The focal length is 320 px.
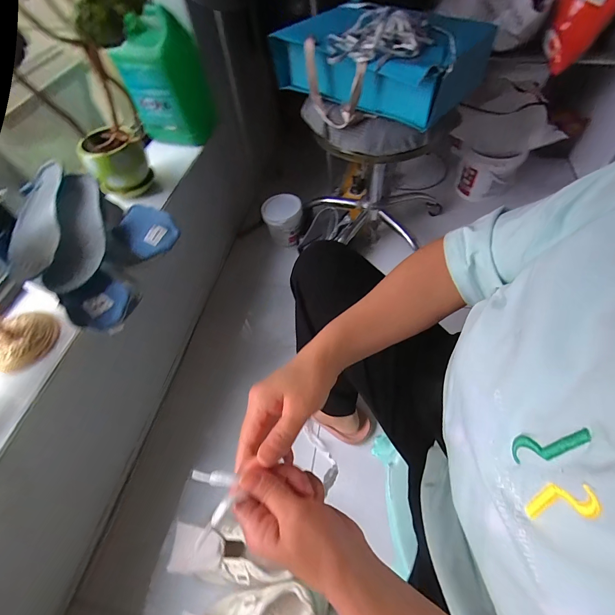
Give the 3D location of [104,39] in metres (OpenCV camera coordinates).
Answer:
(-0.303, -0.404, 0.502)

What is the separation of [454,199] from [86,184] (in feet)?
3.391

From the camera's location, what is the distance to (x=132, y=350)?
824 millimetres

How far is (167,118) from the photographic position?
0.805 metres

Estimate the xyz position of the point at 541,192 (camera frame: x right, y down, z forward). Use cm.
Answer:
(82.4, -40.2, 108.4)

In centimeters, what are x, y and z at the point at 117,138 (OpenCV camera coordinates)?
(-38.6, -34.7, 68.1)

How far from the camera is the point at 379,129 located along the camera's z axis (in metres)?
0.665

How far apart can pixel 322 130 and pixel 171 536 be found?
2.833ft

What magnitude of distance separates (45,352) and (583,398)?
72.7 centimetres

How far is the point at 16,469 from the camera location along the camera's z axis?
63.8 centimetres

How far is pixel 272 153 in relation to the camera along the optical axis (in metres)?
1.257

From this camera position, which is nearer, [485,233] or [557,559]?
[557,559]

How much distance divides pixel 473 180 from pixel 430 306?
0.988 metres

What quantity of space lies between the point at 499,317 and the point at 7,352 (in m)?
0.707

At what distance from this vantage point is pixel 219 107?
854 mm

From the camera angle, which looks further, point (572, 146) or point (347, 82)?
point (572, 146)

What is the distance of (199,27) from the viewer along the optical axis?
735 millimetres

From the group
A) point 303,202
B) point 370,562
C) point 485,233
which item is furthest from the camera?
point 303,202

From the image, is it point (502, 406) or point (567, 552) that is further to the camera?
point (502, 406)

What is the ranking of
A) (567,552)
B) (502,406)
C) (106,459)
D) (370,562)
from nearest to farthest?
(567,552) < (502,406) < (370,562) < (106,459)

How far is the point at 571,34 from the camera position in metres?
0.846

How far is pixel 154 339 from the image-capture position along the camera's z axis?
866mm

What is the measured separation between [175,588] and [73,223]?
728 millimetres
